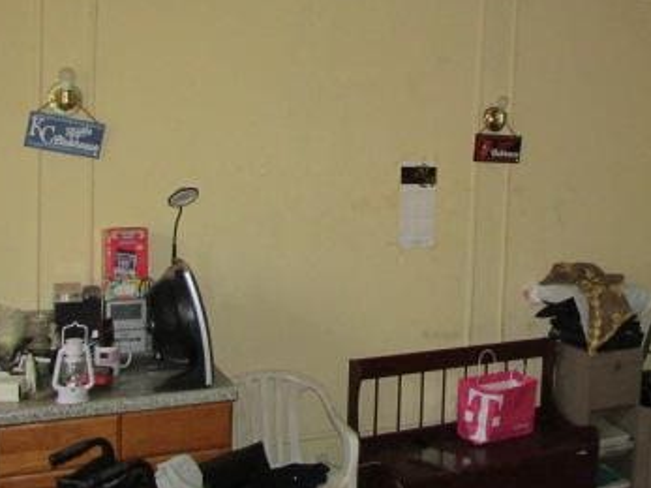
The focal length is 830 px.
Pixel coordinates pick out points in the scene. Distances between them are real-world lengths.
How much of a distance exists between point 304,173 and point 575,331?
153 centimetres

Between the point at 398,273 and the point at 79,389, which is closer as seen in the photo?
the point at 79,389

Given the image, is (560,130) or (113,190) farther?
(560,130)

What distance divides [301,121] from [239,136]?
10.8 inches

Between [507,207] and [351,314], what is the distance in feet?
3.07

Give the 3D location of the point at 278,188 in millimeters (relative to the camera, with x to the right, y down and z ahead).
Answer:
(-193, -235, 3514)

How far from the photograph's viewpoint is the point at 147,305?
3112mm

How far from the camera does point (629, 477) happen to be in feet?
13.4

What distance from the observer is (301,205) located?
3.56m

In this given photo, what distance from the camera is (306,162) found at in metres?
3.55

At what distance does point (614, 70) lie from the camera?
4.12 meters

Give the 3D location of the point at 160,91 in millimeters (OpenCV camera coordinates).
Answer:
(-637, -598, 3289)

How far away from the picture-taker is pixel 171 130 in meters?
3.32

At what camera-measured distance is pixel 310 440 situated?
144 inches

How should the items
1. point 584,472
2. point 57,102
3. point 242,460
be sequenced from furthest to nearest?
point 584,472 → point 57,102 → point 242,460

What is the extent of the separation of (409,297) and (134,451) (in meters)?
1.46

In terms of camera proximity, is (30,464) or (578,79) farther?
(578,79)

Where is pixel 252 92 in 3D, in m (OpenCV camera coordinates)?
(-0.30, -0.62, 3.42)

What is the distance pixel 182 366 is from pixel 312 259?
78cm

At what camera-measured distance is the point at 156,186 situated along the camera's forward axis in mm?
3323

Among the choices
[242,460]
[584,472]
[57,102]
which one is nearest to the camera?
[242,460]

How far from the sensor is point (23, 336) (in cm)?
306

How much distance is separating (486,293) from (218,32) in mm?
1735
